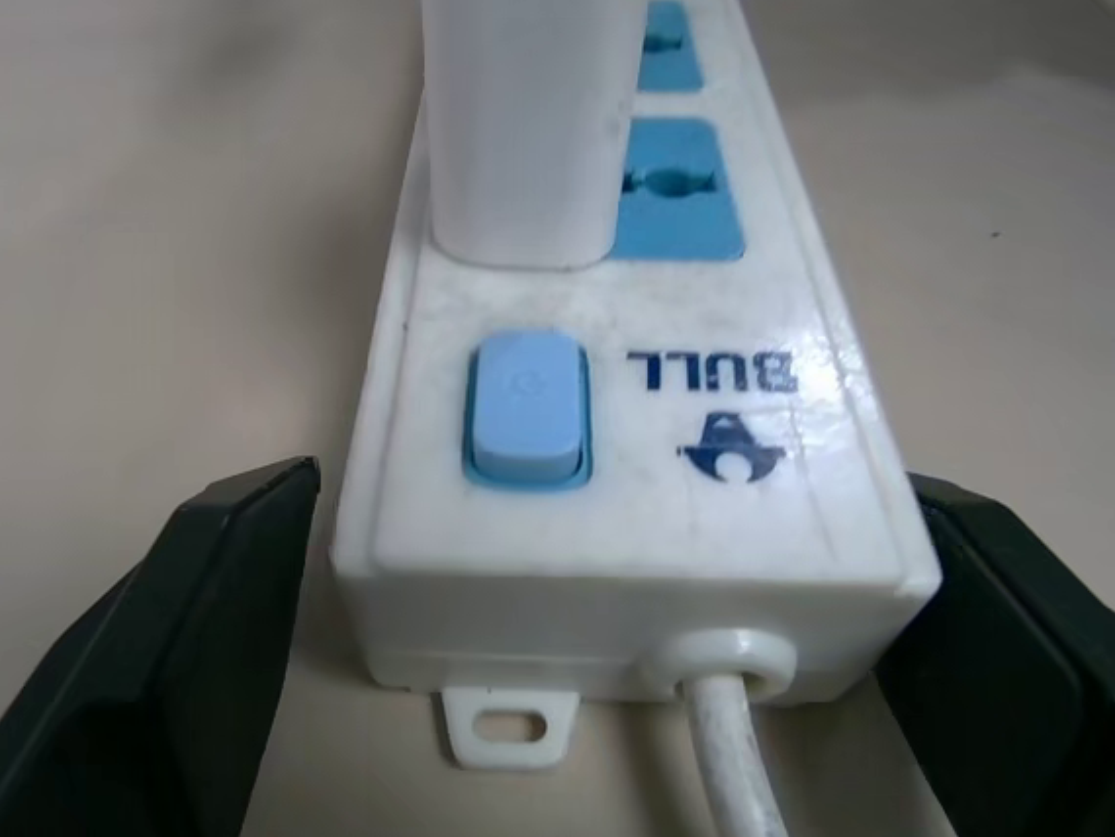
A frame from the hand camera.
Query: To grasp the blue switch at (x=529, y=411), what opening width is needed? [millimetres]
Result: ~13 millimetres
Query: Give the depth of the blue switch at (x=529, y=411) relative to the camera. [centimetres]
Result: ~7.9 centimetres
